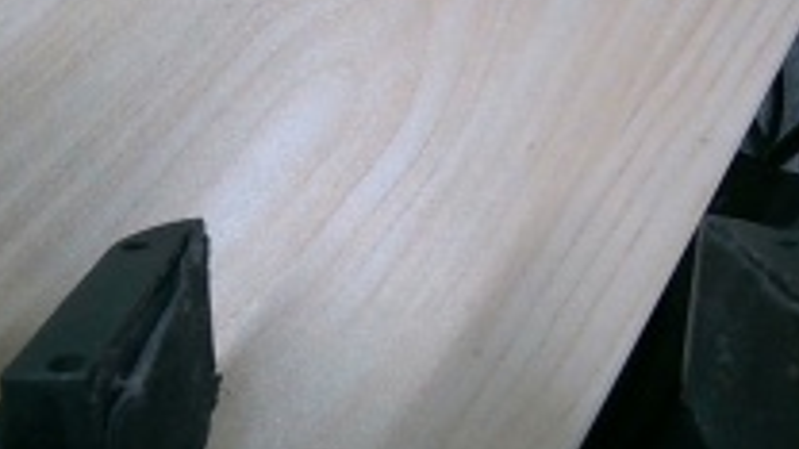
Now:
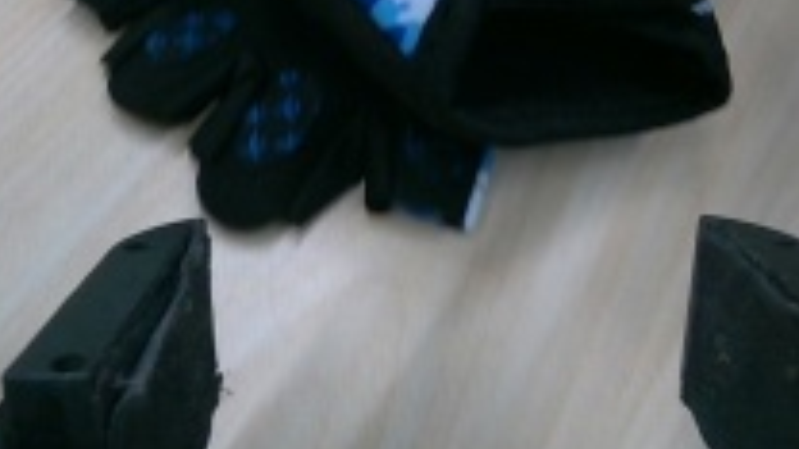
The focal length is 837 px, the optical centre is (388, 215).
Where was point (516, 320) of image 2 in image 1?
[519, 21]
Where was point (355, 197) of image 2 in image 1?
out of view
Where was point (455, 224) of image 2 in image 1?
out of view
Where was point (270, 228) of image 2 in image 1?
out of view
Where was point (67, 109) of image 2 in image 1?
out of view
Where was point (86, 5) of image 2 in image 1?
out of view
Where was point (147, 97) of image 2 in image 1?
out of view
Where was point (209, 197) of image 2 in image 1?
out of view
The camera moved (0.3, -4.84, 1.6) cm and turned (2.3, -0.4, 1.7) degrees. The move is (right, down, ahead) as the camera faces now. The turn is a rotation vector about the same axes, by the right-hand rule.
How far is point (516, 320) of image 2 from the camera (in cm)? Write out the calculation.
In image 1: (519, 21)
Lens distortion: small
Corrected for the turn = (519, 21) rotated by (-2.3, 0.4, -1.7) degrees = (519, 52)
Disparity in y = 52 − 320 = -268 px
Pixels from centre = 52 − 215 = -163 px
Depth = (focal length × move down − pixels from centre × move ahead) ÷ disparity = (837 × (-4.84) − (-163) × 1.6) ÷ (-268) = (-4051.08 − (-260.8)) ÷ (-268) = -3790.28 ÷ (-268) = 14.1 cm
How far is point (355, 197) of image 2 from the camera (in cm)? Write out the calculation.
In image 1: out of view, so can't triangulate
Depth ≈ 14.9 cm
